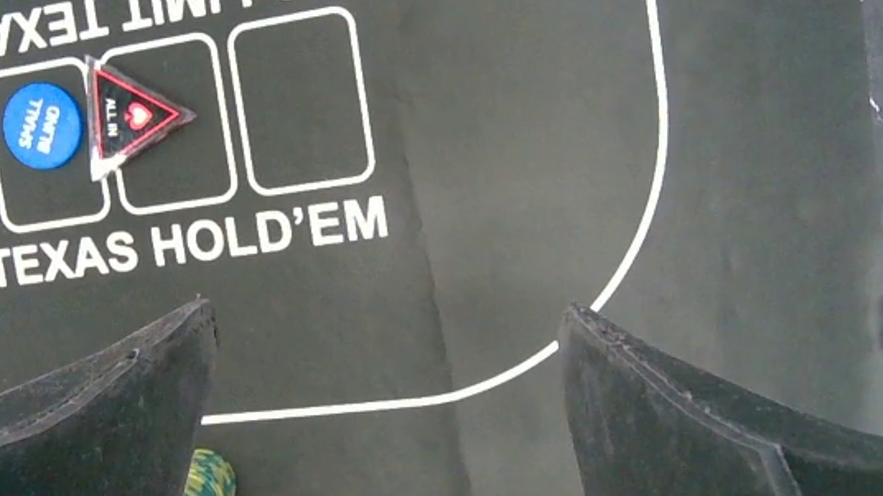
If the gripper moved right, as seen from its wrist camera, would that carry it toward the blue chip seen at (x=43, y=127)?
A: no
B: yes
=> A
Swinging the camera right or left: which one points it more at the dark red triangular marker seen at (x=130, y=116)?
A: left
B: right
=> A
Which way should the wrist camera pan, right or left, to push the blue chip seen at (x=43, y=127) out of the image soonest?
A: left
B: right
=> B
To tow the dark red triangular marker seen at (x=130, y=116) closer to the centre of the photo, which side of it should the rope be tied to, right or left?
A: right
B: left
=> A
